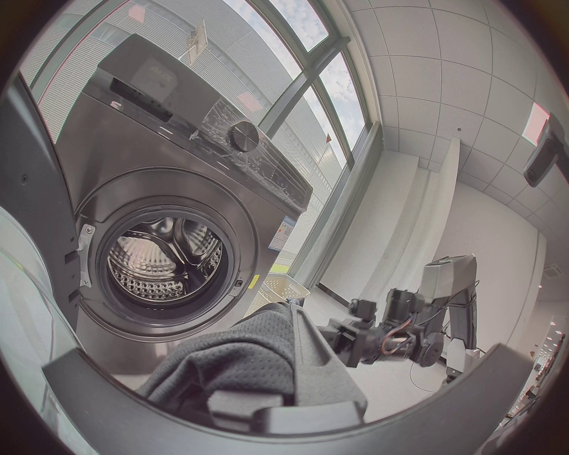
> The spot at x=407, y=222 is it farther from camera than the spot at x=296, y=87? Reply YES or NO.
YES
> I'd like to know which is nearer the camera: the spot at x=343, y=190 or the spot at x=188, y=161. Reply in plain English.
It's the spot at x=188, y=161.
> Check if the spot at x=191, y=330 is closer to camera than the spot at x=399, y=159. Reply YES or NO.
YES
> Compute the depth of the spot at x=361, y=220 in camera coordinates. I need it in m. Reply in plain English.
Maybe 2.35 m.
